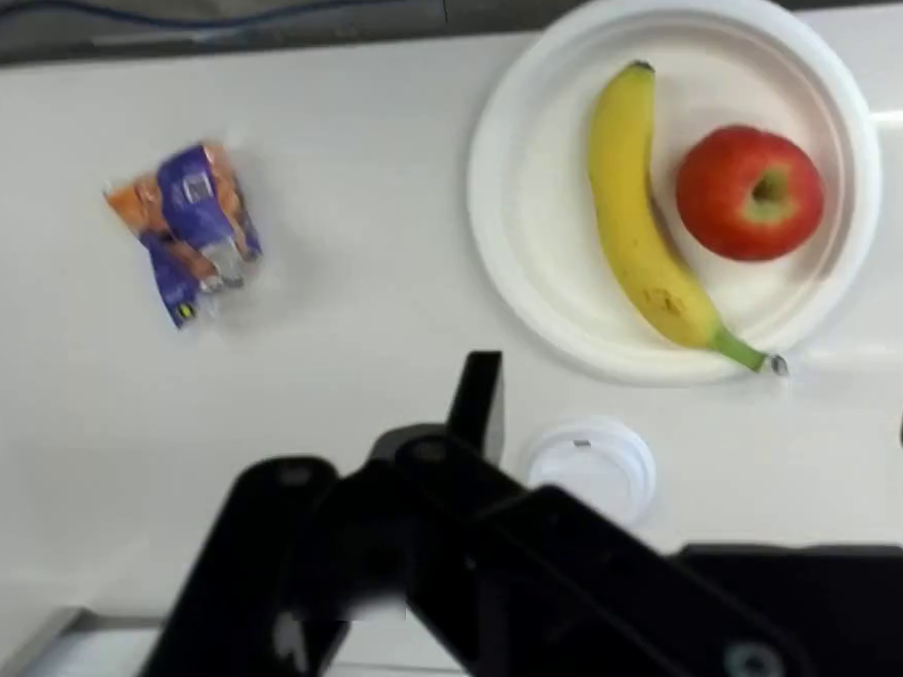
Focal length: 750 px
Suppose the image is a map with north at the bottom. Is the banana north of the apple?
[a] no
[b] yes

b

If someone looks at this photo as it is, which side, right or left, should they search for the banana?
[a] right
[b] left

a

